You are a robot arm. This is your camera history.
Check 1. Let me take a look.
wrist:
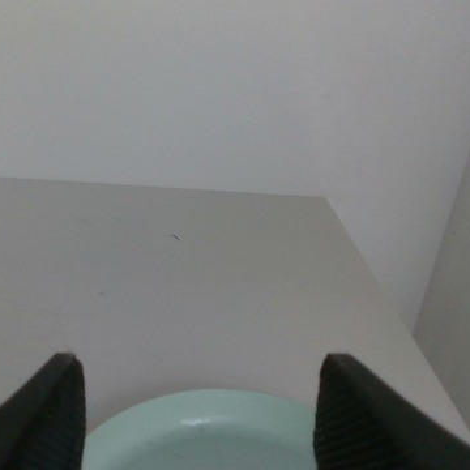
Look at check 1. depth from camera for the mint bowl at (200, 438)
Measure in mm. 324
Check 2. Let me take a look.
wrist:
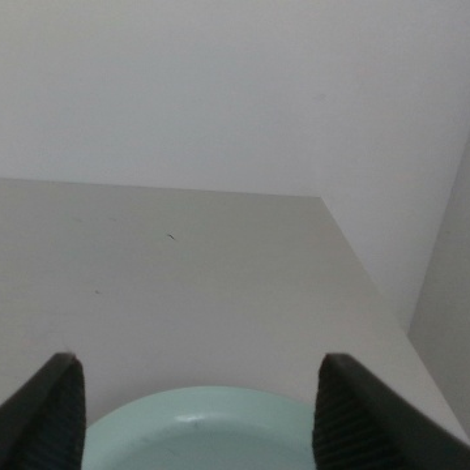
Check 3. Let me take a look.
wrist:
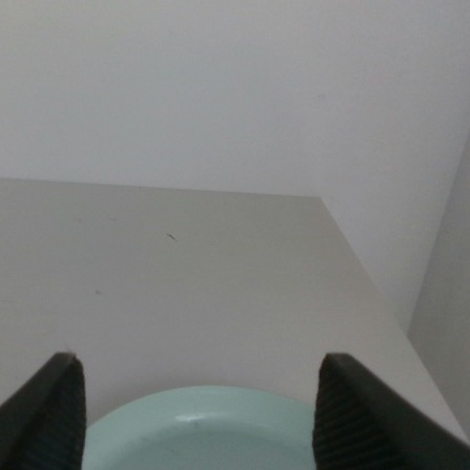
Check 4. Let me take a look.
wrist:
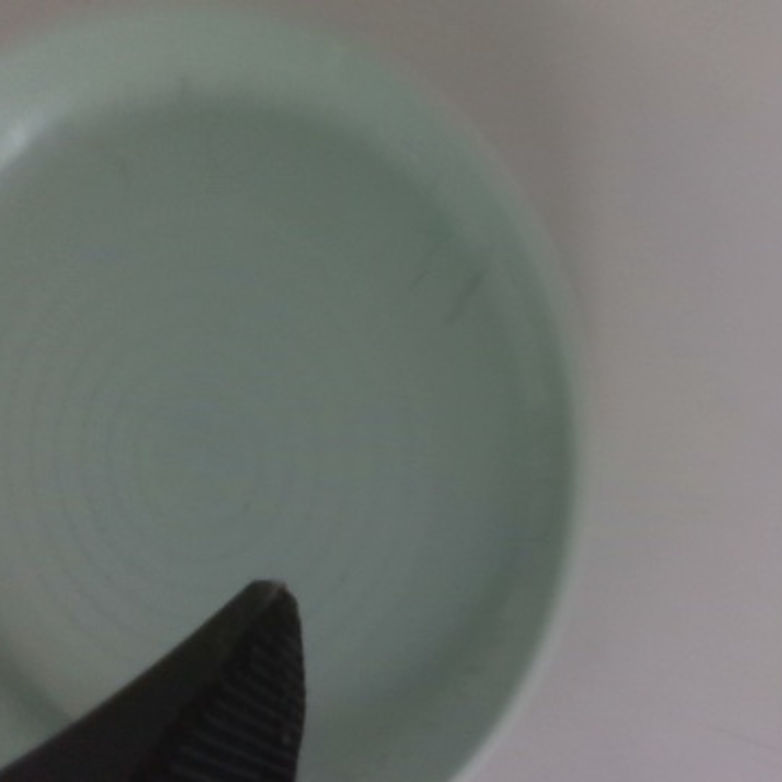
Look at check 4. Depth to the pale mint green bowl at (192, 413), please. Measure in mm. 223
